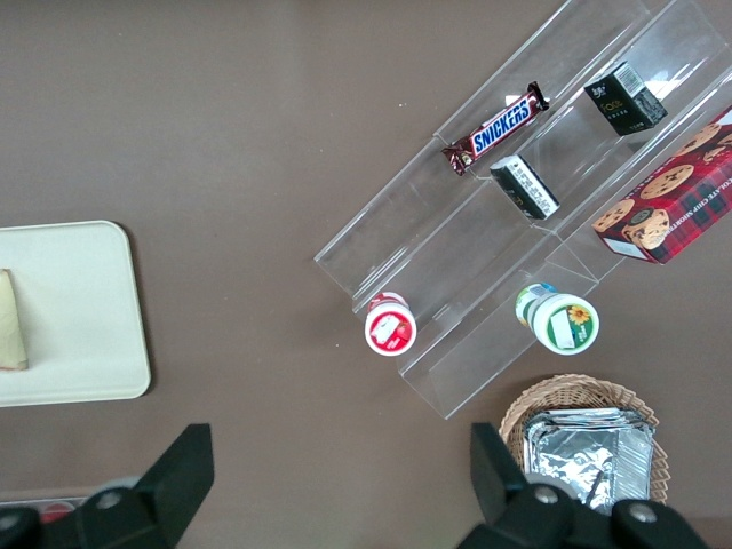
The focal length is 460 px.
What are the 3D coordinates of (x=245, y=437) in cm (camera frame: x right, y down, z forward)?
(-18.7, 24.4, 66.8)

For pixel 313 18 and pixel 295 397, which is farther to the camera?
pixel 295 397

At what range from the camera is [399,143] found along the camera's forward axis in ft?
1.972

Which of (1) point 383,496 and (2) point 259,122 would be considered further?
(1) point 383,496

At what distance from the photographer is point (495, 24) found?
0.576 metres

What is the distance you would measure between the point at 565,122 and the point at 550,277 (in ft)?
0.662

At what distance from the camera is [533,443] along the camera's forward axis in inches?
23.58

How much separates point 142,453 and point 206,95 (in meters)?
0.525

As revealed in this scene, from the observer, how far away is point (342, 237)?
61.9 centimetres

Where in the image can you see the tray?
(80, 344)

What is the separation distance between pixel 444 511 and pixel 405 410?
0.169 metres

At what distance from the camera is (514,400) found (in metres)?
0.656

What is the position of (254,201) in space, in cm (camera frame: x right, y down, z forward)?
(-16.1, -9.4, 61.7)

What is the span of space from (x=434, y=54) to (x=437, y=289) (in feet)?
1.004

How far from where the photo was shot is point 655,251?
15.11 inches

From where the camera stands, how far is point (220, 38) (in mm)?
585

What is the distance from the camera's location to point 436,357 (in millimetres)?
620
